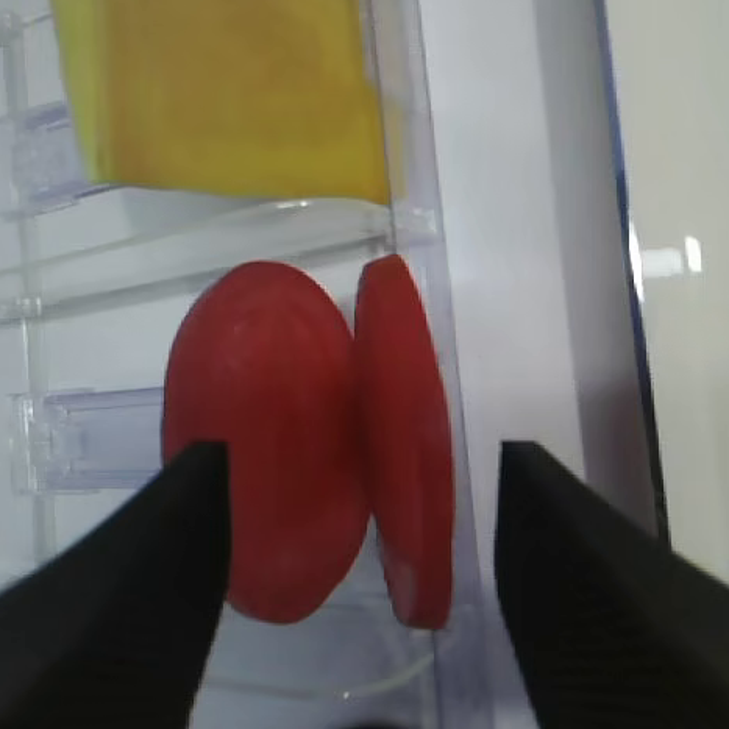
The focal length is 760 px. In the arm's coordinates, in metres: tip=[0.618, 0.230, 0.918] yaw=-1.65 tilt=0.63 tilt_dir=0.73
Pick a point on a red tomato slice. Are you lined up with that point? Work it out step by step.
Red tomato slice: at (259, 378)
Spot straight below the gripper: (424, 474)
Offset right in the image ≈ -0.049 m
Offset up in the image ≈ 0.017 m
Image right, in the arm's axes = (cos(yaw), sin(yaw)) = (cos(-1.65), sin(-1.65)) = (-0.079, -0.997)
Image up, in the arm's axes = (-sin(yaw), cos(yaw)) = (0.997, -0.079)
Move = offset right · image right + offset up · image up = -0.049 · (-0.079, -0.997) + 0.017 · (0.997, -0.079) = (0.021, 0.048) m
Goal = tip + move = (0.618, 0.230) + (0.021, 0.048) = (0.639, 0.278) m
Length of the move = √(0.021² + 0.048²) = 0.052 m
Lined up (within 0.02 m)? 0.052 ≥ 0.02, so no
